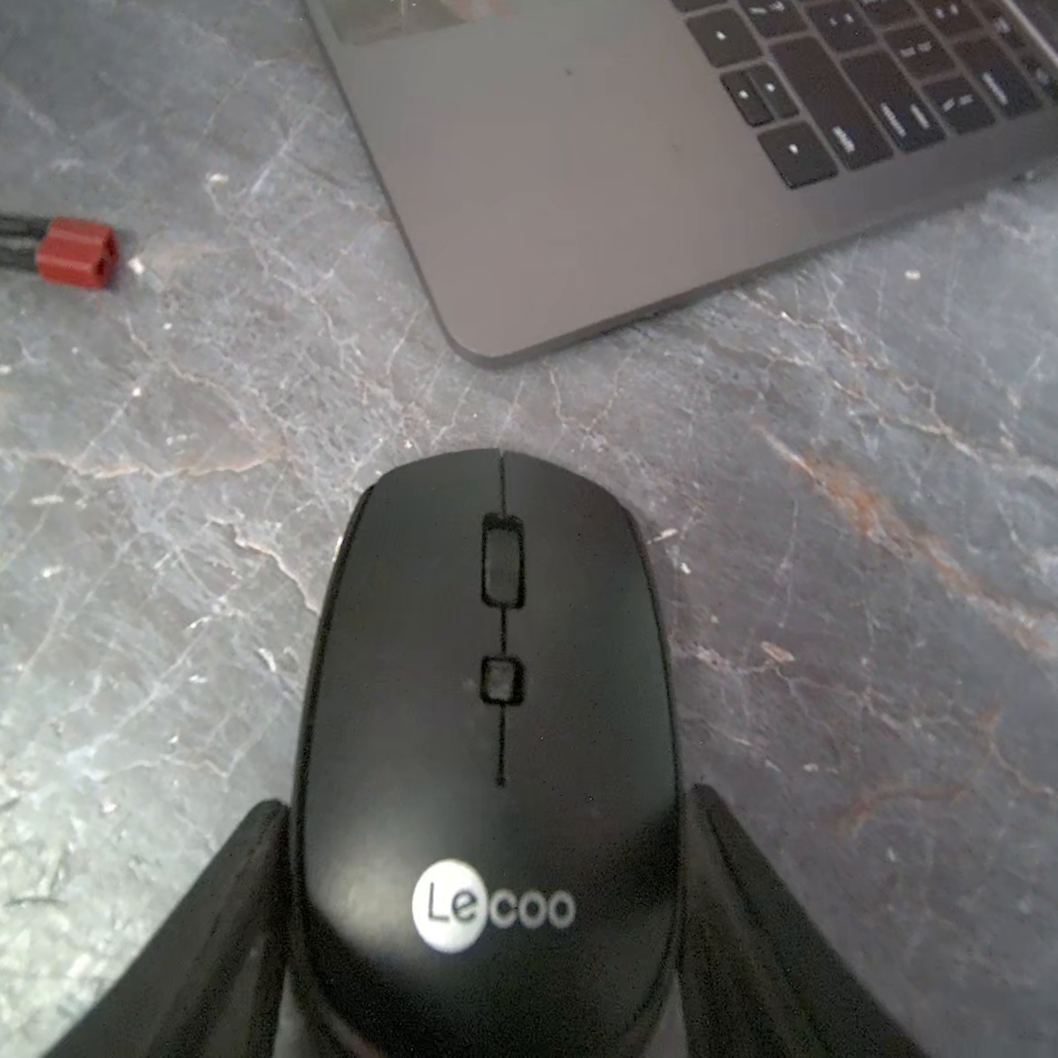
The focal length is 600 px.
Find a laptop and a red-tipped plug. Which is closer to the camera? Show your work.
Laptop: pixel (625, 139), depth ~ 15.7 cm
Red-tipped plug: pixel (80, 247), depth ~ 12.5 cm
Depths: 12.5 < 15.7
Answer: red-tipped plug
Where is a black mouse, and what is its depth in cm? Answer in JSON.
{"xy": [487, 794], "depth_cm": 8.1}
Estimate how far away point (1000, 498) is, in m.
0.140
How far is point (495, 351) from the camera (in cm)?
13.2
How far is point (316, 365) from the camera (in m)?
0.130
